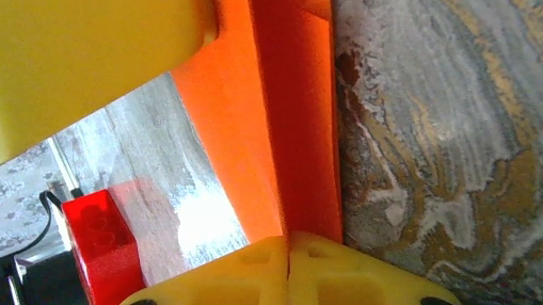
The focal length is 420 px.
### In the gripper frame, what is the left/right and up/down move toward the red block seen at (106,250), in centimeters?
Left by 11.4 cm and down by 12.7 cm

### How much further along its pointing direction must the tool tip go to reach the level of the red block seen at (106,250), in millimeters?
About 126 mm

